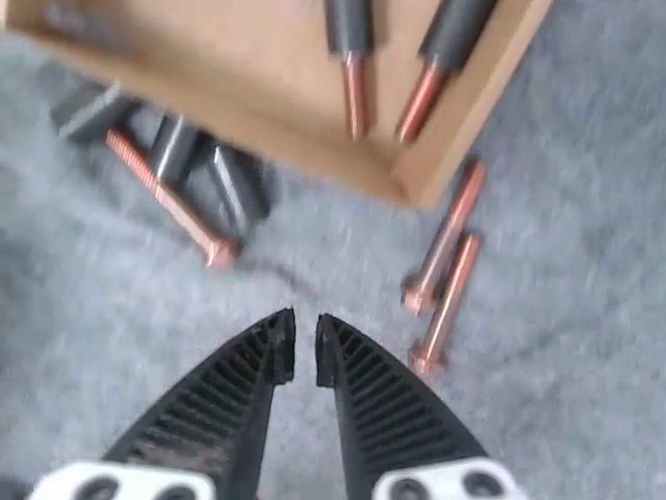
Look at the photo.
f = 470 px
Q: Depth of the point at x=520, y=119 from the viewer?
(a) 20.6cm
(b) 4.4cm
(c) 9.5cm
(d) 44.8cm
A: (a)
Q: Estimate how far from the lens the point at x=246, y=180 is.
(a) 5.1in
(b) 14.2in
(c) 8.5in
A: (c)
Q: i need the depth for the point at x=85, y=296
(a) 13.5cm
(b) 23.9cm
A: (b)
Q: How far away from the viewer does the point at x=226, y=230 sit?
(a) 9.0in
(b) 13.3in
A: (a)
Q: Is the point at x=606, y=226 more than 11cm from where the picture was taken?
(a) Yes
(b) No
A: (a)
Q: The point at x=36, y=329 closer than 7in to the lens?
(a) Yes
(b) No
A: (b)
